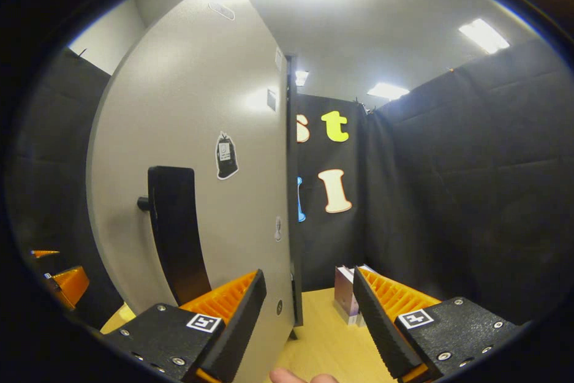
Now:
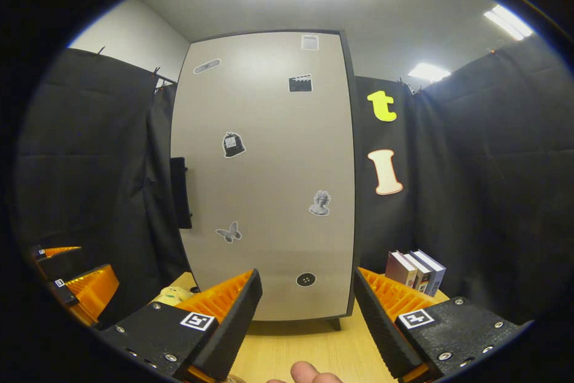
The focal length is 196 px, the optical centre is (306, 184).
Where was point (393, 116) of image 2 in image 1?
[345, 136]
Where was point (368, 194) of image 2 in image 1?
[317, 212]
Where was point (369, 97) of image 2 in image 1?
[322, 117]
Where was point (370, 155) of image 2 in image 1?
[320, 175]
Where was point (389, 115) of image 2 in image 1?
[342, 135]
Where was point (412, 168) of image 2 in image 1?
[361, 186]
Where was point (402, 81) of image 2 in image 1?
[357, 101]
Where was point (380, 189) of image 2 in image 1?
[329, 208]
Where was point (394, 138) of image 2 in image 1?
[344, 158]
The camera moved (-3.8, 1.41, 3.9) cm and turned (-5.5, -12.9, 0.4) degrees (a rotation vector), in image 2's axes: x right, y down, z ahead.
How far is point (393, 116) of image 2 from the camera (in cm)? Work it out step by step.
Same point in image 1: (345, 136)
Lens distortion: too large to triangulate
Estimated depth ≈ 126.4 cm
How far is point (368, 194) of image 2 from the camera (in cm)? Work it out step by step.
Same point in image 1: (317, 212)
Lens distortion: small
Without the rotation = (317, 212) rotated by (5.5, 12.9, -0.4) degrees = (362, 193)
Disparity in x = 362 − 368 = -6 px, too small to triangulate
Estimated depth ≈ 110.6 cm
